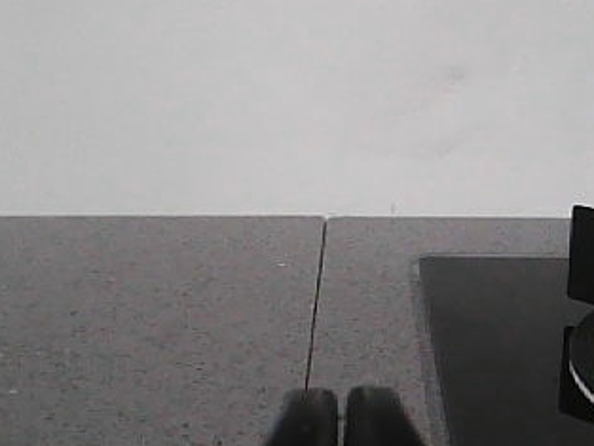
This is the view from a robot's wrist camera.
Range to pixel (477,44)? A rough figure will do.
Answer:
63 cm.
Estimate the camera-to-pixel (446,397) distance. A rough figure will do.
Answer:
40 cm.
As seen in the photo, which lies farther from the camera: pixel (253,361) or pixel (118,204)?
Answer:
Pixel (118,204).
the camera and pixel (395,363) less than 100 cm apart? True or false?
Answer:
True.
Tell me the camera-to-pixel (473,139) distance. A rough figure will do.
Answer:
65 cm.
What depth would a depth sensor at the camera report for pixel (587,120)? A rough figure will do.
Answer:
64 cm.
